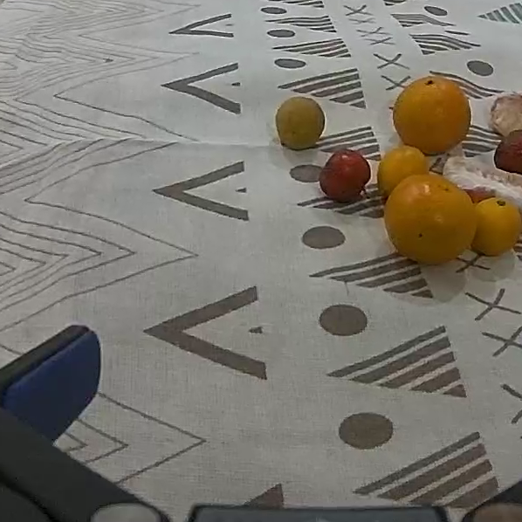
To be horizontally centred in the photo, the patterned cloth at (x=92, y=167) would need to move right.
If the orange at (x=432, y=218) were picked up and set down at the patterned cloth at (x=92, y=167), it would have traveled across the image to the left.
